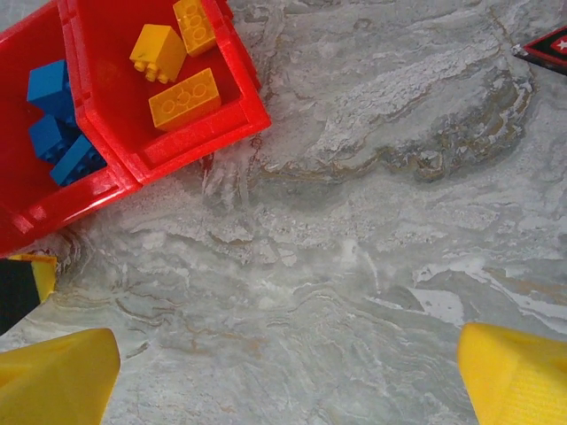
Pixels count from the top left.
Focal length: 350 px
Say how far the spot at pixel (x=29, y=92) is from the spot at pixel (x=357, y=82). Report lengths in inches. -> approx. 11.1 in
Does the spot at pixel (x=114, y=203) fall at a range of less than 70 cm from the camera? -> yes
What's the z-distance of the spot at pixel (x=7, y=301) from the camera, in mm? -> approx. 257 mm
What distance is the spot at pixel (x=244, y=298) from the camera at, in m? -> approx. 0.268 m
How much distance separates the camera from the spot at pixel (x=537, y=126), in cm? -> approx. 23.5 cm
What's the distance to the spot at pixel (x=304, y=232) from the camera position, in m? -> approx. 0.266 m
